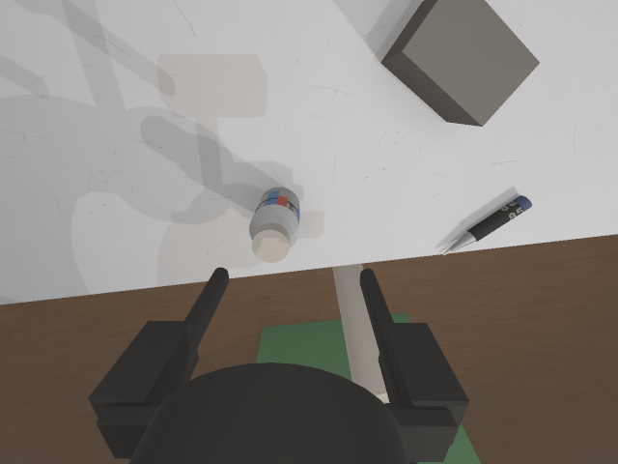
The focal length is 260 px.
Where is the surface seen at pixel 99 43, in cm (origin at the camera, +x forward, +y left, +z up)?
(22.4, 17.8, 16.0)

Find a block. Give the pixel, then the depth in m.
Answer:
[460, 59], 0.185 m

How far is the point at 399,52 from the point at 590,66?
0.20 m

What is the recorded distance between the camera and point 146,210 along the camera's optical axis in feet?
0.95

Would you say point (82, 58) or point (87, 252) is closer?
point (82, 58)

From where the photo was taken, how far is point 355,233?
0.31 metres

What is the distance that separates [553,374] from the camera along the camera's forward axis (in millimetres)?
1713

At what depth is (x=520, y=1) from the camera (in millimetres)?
217

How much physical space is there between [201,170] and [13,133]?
178 millimetres

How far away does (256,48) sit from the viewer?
228 mm

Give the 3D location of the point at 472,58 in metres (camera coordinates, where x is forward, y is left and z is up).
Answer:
(0.185, -0.115, 0.122)

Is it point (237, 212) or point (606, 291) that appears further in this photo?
point (606, 291)

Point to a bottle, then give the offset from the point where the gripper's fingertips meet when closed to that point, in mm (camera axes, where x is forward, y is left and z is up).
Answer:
[275,224], offset (38, 17, 35)

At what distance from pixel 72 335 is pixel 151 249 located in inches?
68.44

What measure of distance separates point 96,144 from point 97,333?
5.599 feet

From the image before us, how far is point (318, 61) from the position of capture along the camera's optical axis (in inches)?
9.15

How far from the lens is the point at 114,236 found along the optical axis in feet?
0.99

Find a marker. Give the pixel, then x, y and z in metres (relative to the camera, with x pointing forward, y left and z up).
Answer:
(492, 222), at (0.289, -0.202, 0.010)

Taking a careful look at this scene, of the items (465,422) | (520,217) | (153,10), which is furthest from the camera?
(465,422)

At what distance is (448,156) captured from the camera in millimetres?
271
